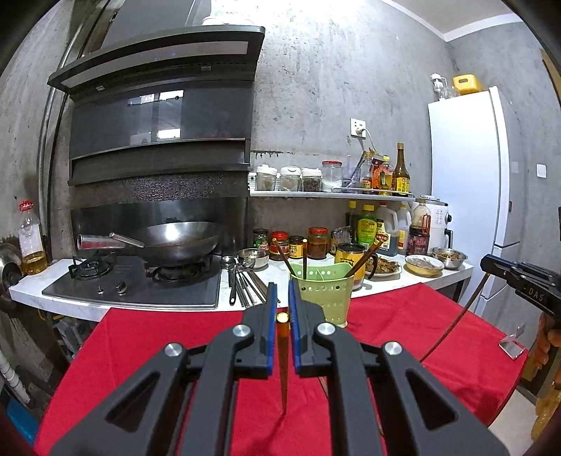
1. Is the red cloth @ (147, 350) at less than 30 inches from the camera?
Yes
2. I'd like the distance from the camera to pixel (313, 71). In inches, please. Round it. Write numbers in words.
Thirty-two inches
